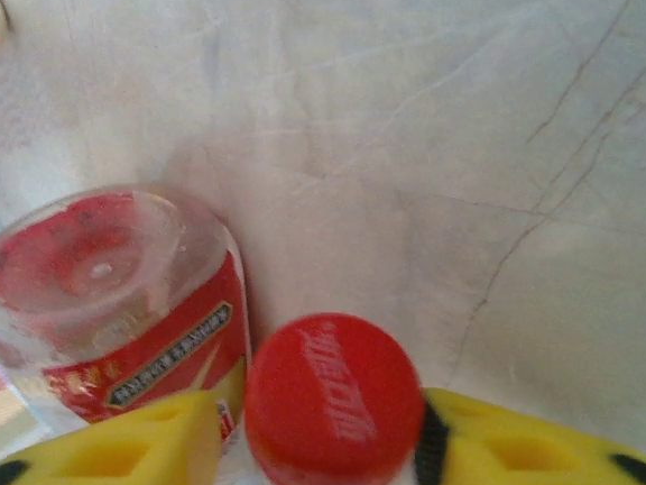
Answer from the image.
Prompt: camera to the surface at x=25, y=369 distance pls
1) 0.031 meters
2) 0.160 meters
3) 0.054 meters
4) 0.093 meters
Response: 4

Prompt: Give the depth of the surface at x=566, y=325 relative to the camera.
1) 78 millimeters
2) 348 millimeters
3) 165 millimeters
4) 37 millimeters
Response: 1

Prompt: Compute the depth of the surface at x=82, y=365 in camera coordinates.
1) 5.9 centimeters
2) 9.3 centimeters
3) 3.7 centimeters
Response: 2

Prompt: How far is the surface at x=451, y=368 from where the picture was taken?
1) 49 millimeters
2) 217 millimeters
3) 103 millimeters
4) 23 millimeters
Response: 3

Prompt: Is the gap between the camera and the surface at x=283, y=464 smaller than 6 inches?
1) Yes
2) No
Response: 1

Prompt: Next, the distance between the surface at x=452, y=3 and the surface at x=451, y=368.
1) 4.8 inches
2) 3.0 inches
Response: 2

